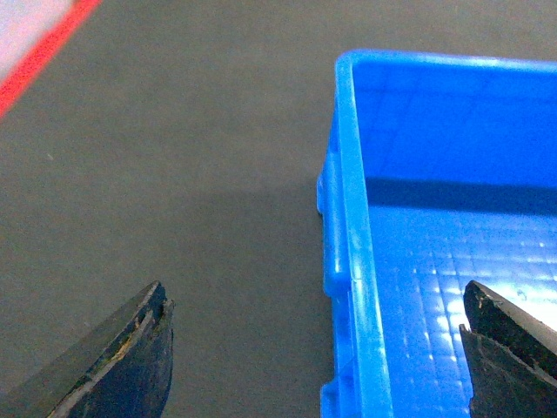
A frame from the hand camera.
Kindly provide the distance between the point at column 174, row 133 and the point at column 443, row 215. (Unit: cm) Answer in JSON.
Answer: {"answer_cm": 38.5}
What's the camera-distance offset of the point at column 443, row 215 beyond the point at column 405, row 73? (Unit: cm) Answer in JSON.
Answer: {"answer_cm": 11.3}
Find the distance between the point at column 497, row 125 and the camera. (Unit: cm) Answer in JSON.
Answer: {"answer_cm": 36.2}
